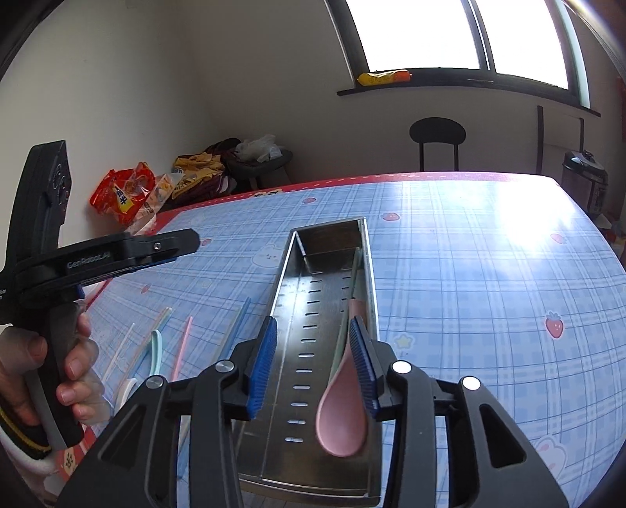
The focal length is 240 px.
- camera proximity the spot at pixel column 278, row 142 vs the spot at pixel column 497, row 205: The spot at pixel column 497, row 205
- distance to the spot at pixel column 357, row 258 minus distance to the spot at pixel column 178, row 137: -71 centimetres
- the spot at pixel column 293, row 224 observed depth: 41 centimetres
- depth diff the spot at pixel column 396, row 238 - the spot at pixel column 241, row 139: -94 centimetres
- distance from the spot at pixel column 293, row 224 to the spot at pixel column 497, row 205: 35 centimetres
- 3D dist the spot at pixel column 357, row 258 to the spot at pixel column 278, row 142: 114 centimetres
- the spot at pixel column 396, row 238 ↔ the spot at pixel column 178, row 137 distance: 123 centimetres
